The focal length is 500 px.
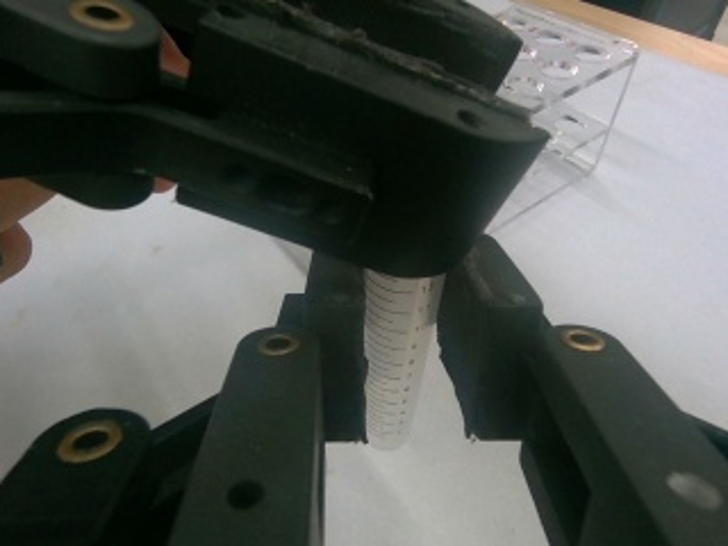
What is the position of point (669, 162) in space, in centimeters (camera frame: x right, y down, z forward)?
(18.1, -6.5, 29.0)

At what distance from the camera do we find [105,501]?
0.189 ft

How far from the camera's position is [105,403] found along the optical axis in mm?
201

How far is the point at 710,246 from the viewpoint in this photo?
24.4cm

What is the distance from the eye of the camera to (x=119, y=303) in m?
0.235

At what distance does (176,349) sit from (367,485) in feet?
0.336

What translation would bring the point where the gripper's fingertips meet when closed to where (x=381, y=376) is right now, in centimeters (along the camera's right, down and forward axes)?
(-0.5, 1.8, 0.5)

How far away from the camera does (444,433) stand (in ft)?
0.612

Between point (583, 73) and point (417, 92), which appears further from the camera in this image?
point (583, 73)

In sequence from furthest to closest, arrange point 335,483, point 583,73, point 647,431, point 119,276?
1. point 119,276
2. point 583,73
3. point 335,483
4. point 647,431

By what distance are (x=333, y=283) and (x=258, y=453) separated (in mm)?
38

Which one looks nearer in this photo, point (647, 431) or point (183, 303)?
point (647, 431)

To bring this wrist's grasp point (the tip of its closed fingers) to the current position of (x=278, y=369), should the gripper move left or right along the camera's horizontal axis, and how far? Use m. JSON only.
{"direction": "left", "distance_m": 0.022}

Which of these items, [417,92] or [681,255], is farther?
[681,255]

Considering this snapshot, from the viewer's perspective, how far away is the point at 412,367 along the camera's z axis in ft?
0.383

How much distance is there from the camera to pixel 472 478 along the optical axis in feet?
0.574

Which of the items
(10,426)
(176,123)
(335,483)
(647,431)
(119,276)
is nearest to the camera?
(176,123)

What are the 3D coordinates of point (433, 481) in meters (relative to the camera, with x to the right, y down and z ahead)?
(0.025, 0.074, 0.175)

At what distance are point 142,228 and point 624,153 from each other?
0.285 meters

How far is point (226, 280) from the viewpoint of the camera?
0.243 meters

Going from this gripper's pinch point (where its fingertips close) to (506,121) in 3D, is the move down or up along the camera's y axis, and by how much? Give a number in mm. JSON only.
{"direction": "up", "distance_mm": 21}

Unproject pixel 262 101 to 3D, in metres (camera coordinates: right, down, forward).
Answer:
(-0.009, -0.016, 0.045)

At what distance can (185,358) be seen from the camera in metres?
0.214

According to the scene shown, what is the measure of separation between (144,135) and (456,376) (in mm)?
76

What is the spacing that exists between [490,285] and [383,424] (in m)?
0.061

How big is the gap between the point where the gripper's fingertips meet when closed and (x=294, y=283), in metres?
0.133
